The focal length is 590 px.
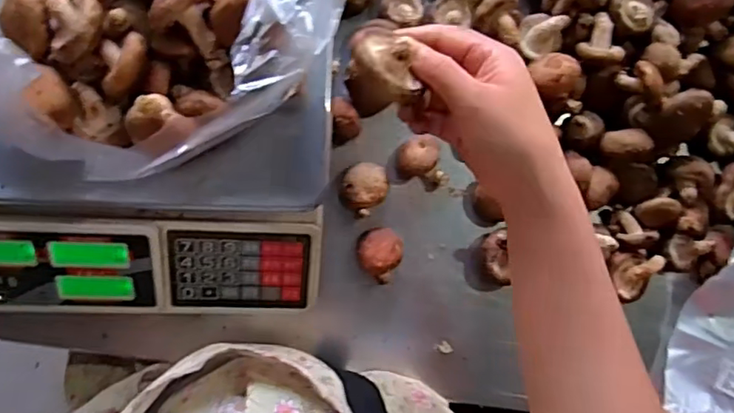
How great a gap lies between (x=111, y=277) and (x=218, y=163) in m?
0.13

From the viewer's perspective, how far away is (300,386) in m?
0.41

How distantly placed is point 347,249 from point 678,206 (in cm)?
31.8

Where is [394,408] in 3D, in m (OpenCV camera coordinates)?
(0.020, 0.149, 0.436)

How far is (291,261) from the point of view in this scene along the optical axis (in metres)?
0.49

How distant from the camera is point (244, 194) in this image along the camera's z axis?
1.557 feet

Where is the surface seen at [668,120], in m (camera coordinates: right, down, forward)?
(0.277, -0.079, 0.543)

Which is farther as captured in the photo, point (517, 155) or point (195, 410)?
point (195, 410)

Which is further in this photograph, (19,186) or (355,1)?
(355,1)

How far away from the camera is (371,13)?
22.25 inches

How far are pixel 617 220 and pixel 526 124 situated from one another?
289mm

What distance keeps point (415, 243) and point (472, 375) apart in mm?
134

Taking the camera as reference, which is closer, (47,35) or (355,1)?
(47,35)

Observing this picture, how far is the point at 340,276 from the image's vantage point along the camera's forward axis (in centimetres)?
56.3

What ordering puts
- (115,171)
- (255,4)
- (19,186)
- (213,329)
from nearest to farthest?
(115,171) < (255,4) < (19,186) < (213,329)

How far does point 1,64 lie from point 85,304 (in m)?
0.30

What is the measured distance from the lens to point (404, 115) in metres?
0.36

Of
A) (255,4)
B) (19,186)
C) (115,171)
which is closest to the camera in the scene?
(115,171)

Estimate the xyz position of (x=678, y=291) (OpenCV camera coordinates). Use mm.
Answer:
(315, 85, 595)

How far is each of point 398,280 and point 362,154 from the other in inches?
4.99

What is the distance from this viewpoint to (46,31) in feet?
1.31

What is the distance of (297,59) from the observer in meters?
0.37

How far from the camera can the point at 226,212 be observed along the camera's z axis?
1.559 ft
